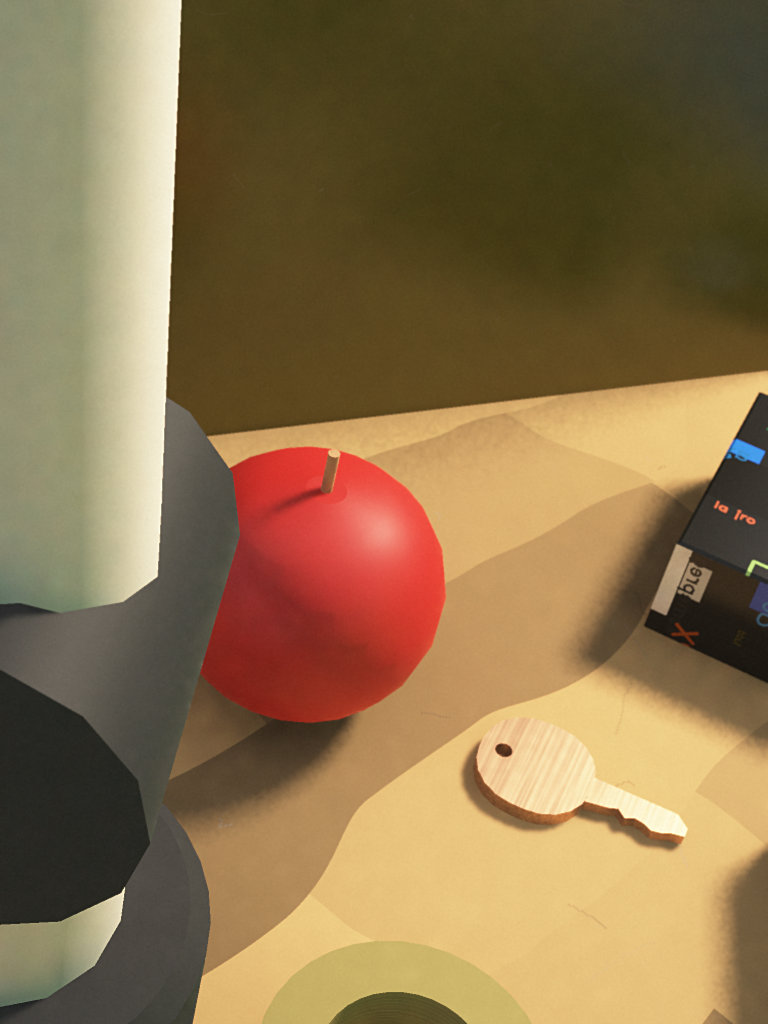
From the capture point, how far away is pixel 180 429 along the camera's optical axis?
26.9 cm

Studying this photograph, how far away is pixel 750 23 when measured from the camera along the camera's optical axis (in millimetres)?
432

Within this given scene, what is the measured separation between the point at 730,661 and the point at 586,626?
0.036m

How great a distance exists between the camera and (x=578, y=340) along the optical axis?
48.8 centimetres

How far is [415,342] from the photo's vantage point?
46.5cm

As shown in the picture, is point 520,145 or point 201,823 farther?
point 520,145

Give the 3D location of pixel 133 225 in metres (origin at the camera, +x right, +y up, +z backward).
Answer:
(-0.028, 0.033, -0.201)

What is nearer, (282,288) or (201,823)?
(201,823)

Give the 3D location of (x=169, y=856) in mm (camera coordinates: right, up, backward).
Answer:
(-39, -62, -321)

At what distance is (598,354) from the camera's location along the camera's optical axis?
49.5 cm

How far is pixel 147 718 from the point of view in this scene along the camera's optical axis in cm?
23.8

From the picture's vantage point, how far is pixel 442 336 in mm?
467

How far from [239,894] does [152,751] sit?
12.9 cm

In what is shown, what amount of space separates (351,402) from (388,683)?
11.8 centimetres

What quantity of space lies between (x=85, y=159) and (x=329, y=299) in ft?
0.835

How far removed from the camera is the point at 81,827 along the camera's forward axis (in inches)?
9.47
